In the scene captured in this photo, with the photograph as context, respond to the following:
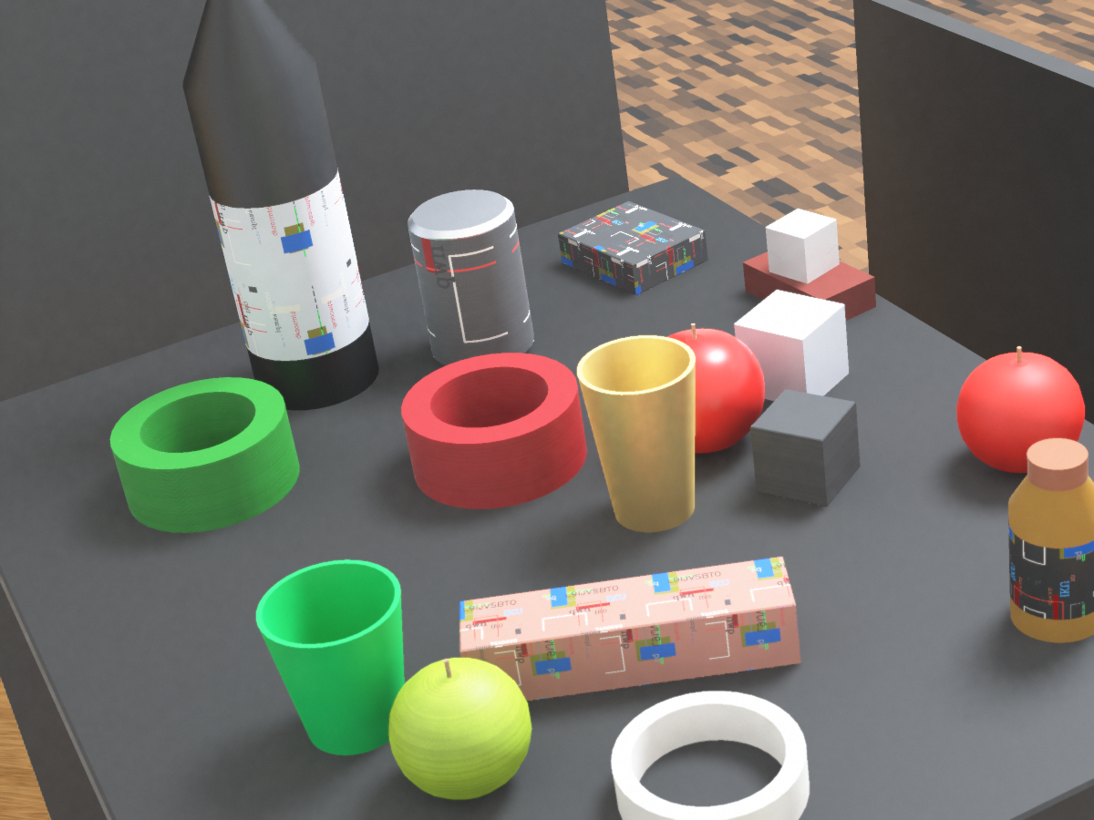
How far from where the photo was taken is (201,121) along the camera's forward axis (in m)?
1.240

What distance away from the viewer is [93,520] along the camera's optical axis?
49.03 inches

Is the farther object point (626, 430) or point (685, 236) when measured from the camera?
point (685, 236)

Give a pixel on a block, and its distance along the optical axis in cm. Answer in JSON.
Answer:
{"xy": [797, 343], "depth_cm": 122.1}

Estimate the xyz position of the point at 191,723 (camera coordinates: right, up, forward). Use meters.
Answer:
(-0.194, -0.172, 1.047)

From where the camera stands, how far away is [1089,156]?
1400 millimetres

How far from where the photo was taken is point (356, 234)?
5.325 feet

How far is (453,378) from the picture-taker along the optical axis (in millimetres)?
1244

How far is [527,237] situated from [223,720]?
59.5cm

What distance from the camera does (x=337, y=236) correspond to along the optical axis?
1292 millimetres

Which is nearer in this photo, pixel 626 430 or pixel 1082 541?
pixel 1082 541

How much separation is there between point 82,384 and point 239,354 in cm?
11.7

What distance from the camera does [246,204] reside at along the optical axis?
4.124 ft

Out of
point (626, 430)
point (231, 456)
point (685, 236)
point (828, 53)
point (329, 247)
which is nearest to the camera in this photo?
point (626, 430)

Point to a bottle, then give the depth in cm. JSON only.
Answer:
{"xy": [1053, 544], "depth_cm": 97.5}

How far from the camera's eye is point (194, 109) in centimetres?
124.0

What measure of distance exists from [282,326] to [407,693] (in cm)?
42.1

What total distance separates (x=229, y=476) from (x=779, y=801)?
0.454 meters

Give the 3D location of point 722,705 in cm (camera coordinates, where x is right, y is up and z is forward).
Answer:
(8.8, -14.9, 96.4)
